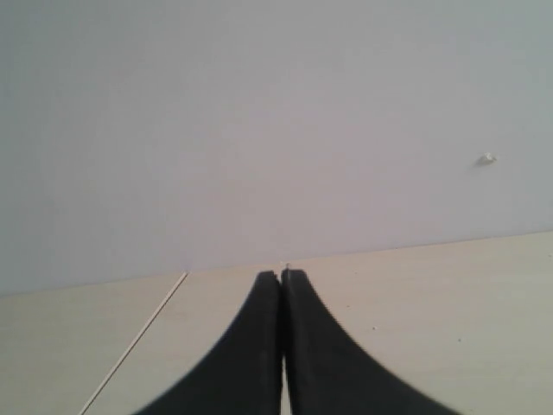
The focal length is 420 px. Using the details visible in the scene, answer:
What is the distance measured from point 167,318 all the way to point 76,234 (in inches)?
10.25

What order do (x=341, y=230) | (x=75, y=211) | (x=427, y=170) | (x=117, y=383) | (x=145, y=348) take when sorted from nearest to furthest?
(x=117, y=383) → (x=145, y=348) → (x=427, y=170) → (x=341, y=230) → (x=75, y=211)

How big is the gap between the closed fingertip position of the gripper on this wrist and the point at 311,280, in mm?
557

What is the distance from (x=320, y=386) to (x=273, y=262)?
67.9 cm

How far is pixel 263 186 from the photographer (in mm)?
680

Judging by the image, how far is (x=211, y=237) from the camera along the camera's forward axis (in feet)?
2.404

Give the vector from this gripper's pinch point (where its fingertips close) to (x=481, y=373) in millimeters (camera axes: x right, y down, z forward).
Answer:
(196, 146, 292)

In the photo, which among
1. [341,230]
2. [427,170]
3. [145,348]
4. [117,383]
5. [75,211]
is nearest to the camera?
[117,383]

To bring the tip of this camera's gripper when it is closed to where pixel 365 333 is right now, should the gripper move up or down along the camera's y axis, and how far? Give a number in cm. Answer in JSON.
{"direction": "down", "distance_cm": 14.1}

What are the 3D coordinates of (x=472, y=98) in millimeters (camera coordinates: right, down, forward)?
(267, -122, 582)

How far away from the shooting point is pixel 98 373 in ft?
1.782

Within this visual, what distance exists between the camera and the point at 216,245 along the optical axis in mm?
738

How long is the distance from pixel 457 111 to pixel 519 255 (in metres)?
0.220

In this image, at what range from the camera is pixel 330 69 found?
59.3 cm

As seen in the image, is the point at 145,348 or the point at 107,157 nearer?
the point at 145,348

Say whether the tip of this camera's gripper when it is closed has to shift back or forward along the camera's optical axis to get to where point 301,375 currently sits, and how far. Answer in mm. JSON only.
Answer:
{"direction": "back", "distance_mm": 51}

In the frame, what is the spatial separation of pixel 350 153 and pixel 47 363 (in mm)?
522

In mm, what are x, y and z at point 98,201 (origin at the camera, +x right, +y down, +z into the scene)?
(-305, 22, 736)

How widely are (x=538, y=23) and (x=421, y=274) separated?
14.03 inches

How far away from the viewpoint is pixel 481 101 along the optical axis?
0.583 meters

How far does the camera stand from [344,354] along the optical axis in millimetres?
75

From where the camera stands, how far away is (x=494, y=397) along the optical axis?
1.257 ft

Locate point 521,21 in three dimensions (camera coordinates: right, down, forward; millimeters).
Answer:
(308, -209, 537)

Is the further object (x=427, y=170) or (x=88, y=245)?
(x=88, y=245)

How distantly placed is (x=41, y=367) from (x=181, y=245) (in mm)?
266

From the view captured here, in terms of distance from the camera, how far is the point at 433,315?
20.22 inches

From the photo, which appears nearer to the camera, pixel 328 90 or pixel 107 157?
pixel 328 90
